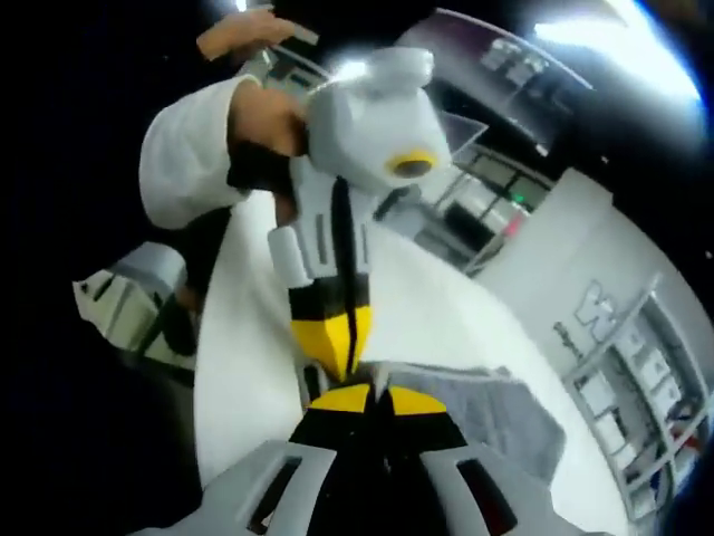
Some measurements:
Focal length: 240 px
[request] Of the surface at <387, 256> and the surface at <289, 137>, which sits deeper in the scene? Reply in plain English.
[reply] The more distant is the surface at <387, 256>.
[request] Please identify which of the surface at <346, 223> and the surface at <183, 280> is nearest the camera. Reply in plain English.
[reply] The surface at <346, 223> is closest.
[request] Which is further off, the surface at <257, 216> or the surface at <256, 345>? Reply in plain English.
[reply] My answer is the surface at <257, 216>.
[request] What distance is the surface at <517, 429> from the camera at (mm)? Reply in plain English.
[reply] I'd estimate 184 mm.
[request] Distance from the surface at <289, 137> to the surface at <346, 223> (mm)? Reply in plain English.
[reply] Estimated: 64 mm.
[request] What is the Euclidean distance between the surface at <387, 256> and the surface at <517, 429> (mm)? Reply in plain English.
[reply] Looks like 334 mm.
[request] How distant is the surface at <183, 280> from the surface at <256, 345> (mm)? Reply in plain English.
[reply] 206 mm
